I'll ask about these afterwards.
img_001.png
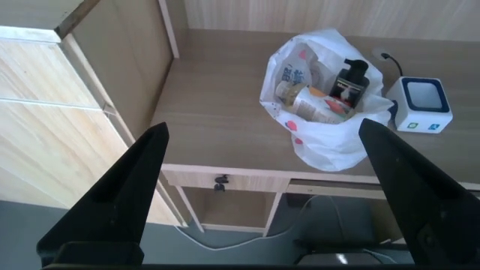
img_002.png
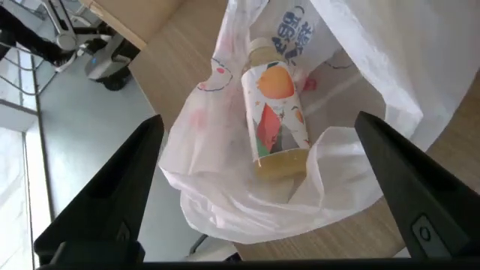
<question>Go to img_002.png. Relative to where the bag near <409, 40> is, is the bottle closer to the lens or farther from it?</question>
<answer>farther</answer>
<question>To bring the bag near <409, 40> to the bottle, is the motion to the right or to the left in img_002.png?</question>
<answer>left</answer>
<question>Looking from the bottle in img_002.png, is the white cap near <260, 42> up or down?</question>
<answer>up</answer>
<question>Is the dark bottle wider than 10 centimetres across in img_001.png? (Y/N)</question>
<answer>N</answer>
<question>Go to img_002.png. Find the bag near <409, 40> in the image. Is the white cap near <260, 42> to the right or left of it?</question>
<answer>left</answer>
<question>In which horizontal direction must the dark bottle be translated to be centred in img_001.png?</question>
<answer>left</answer>
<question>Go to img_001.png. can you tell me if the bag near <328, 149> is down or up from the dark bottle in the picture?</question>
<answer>down</answer>
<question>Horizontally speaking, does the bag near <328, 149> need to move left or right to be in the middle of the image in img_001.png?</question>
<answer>left</answer>
